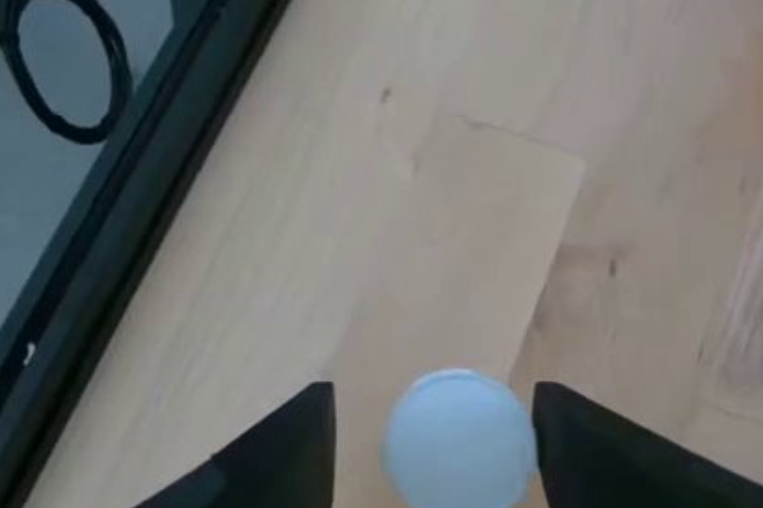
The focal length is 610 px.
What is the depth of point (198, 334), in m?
0.175
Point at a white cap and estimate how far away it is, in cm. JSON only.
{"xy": [458, 449], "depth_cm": 10.2}
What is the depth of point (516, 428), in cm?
10.1
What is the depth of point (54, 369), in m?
0.162
